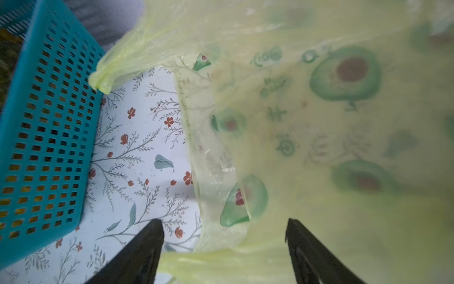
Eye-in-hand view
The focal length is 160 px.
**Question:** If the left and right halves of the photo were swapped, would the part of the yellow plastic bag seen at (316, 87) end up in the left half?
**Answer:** Yes

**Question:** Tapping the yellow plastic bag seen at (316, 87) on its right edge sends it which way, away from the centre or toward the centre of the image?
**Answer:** Toward the centre

